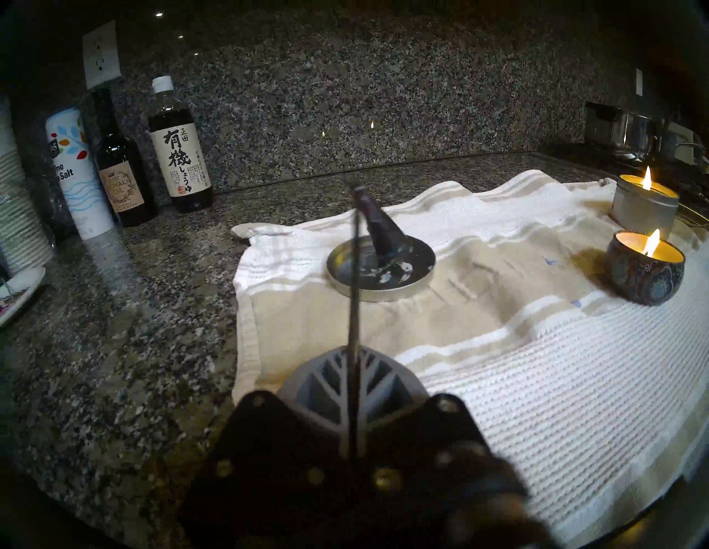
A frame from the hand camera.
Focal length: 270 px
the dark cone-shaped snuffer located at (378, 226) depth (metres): 0.188
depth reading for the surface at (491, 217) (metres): 0.280
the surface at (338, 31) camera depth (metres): 0.407
